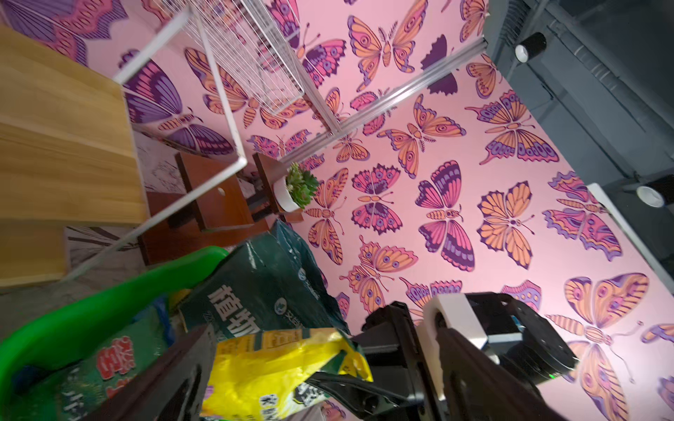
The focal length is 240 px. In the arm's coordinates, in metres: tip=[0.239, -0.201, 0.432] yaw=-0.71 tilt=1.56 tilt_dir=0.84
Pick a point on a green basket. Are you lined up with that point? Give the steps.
Green basket: at (61, 338)
Spot straight below the gripper: below the image
Offset right in the image ~ -0.015 m
Offset up in the image ~ 0.126 m
Image right, in the arm's axes = (cos(yaw), sin(yaw)) = (cos(-0.71), sin(-0.71)) = (0.758, -0.652)
Image up, in the arm's axes = (-sin(yaw), cos(yaw)) = (0.652, 0.758)
Move = offset right * image right + offset up * image up = -0.015 * (0.758, -0.652) + 0.126 * (0.652, 0.758) = (0.071, 0.105) m
Goal = tip + move = (0.239, -0.201) + (0.071, 0.105) = (0.310, -0.096) m
Length of the move = sqrt(0.071**2 + 0.105**2) = 0.127 m
Lined up (within 0.02 m)? 0.127 >= 0.02, so no
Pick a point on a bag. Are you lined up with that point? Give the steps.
Bag: at (263, 291)
Spot straight below the gripper: below the image
Offset right in the image ~ 0.071 m
Offset up in the image ~ 0.147 m
Image right, in the arm's axes = (cos(yaw), sin(yaw)) = (cos(-0.71), sin(-0.71)) = (0.758, -0.652)
Image up, in the arm's axes = (-sin(yaw), cos(yaw)) = (0.652, 0.758)
Move = offset right * image right + offset up * image up = 0.071 * (0.758, -0.652) + 0.147 * (0.652, 0.758) = (0.150, 0.065) m
Goal = tip + move = (0.239, -0.201) + (0.150, 0.065) = (0.389, -0.136) m
Length of the move = sqrt(0.150**2 + 0.065**2) = 0.163 m
Lined up (within 0.02 m)? 0.163 >= 0.02, so no
